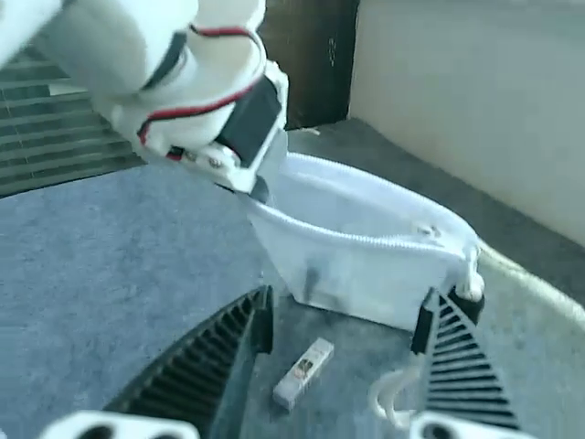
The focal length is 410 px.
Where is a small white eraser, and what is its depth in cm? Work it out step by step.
Location: (303, 371)
Edge pixels: (279, 403), (326, 340)
Span in the image = √((326 − 279)² + (403 − 340)²) = 79 px
Real span ≈ 6.0 cm
Depth = focal length × real span ÷ span in the image = 410 × 6.0 ÷ 79 = 31.1 cm
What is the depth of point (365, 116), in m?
0.730
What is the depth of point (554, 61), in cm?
42.4
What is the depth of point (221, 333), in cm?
10.4
